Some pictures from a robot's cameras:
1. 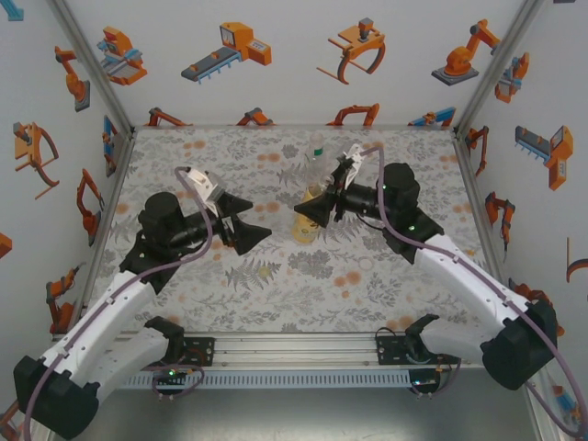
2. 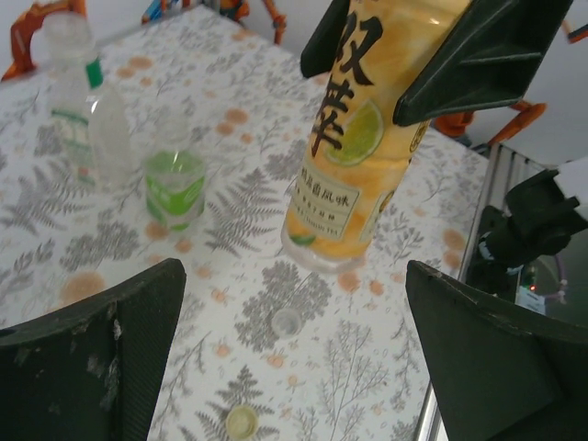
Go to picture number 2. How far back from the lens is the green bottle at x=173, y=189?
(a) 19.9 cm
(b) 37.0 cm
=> b
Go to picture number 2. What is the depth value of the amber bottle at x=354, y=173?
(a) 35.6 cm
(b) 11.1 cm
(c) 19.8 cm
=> c
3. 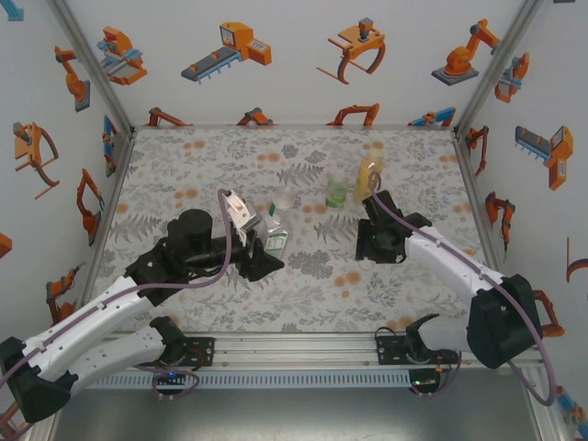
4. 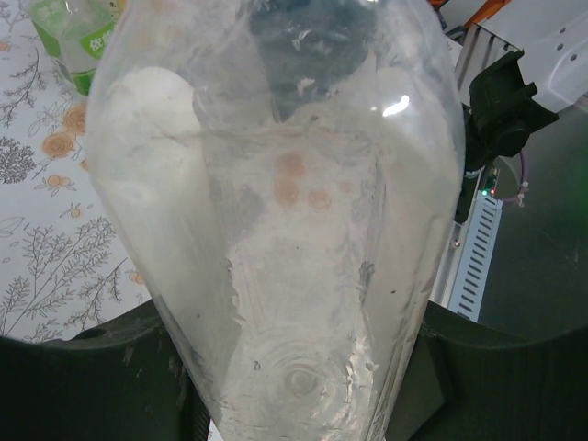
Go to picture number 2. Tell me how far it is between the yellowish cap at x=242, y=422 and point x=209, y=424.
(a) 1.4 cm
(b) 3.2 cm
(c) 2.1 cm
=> b
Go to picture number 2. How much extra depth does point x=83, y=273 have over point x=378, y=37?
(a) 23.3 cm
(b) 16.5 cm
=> a
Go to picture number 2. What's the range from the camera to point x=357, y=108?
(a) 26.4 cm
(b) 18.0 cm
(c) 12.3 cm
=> b
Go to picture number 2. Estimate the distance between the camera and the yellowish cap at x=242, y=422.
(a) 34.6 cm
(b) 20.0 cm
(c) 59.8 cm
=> a
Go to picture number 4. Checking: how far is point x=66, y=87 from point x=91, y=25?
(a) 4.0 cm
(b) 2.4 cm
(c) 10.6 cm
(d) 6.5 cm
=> c
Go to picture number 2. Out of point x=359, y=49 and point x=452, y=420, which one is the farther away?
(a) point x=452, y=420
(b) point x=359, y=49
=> b
